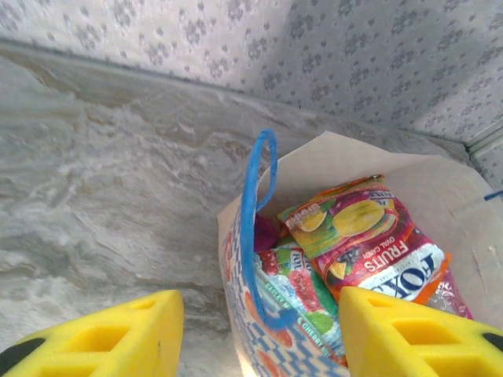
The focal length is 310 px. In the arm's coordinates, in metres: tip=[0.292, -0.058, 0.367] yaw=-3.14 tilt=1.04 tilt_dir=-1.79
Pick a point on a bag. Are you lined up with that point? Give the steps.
Bag: at (441, 190)
Spot straight below the gripper: (159, 360)
Gap right in the image ≈ 0.287 m
Gap up in the image ≈ 0.181 m
Image right, in the arm's axes = (cos(yaw), sin(yaw)) = (cos(-3.14), sin(-3.14)) = (-1.000, -0.002)
Image up, in the arm's axes = (-sin(yaw), cos(yaw)) = (0.002, -1.000)
Move = gap right × image right + gap up × image up = 0.287 × (-1.000, -0.002) + 0.181 × (0.002, -1.000) = (-0.287, -0.182) m
Target = tip + move = (0.292, -0.058) + (-0.287, -0.182) = (0.005, -0.240) m
Length of the move = √((-0.287)² + (-0.182)²) = 0.340 m
Lined up (within 0.02 m)? 0.340 ≥ 0.02, so no
